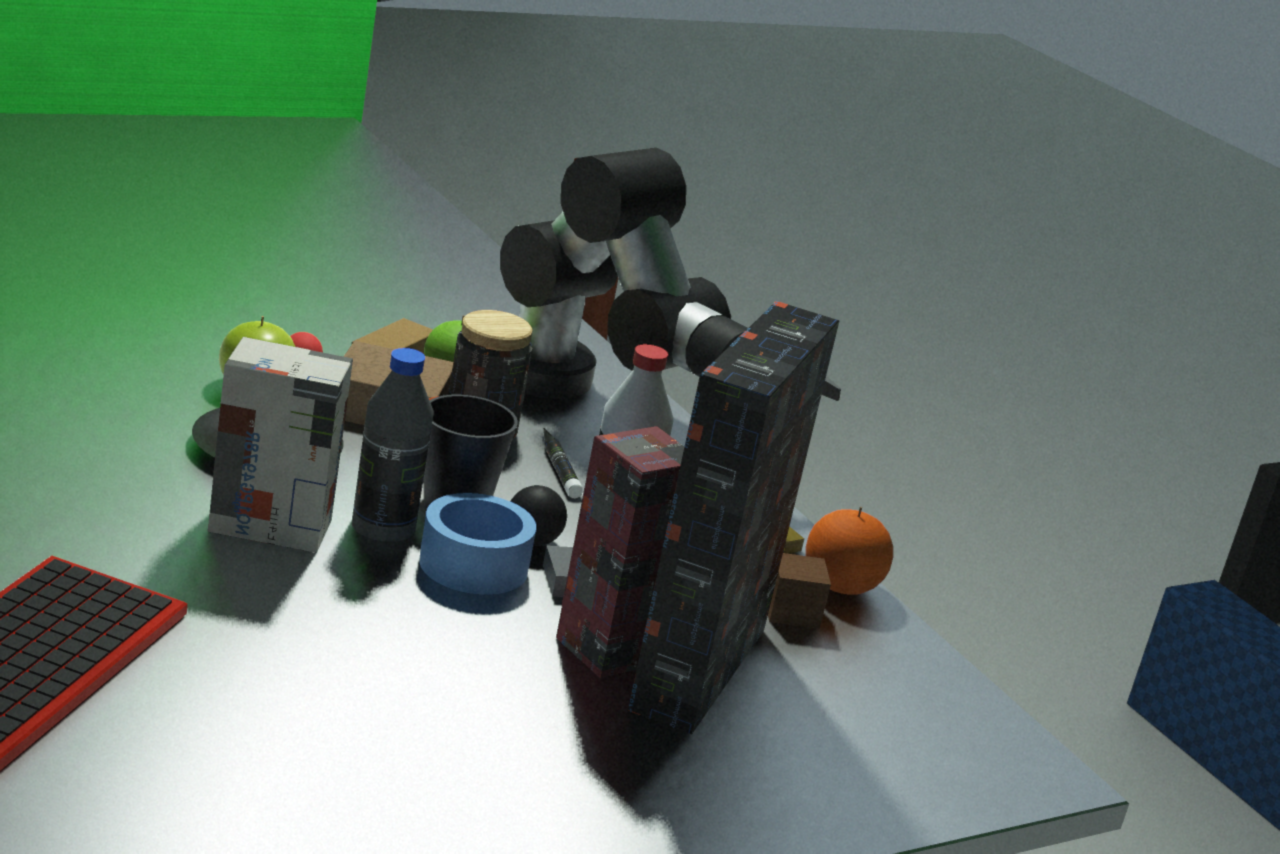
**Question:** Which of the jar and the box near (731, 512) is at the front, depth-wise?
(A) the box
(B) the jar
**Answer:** (A) the box

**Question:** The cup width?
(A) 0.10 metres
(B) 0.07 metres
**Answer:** (B) 0.07 metres

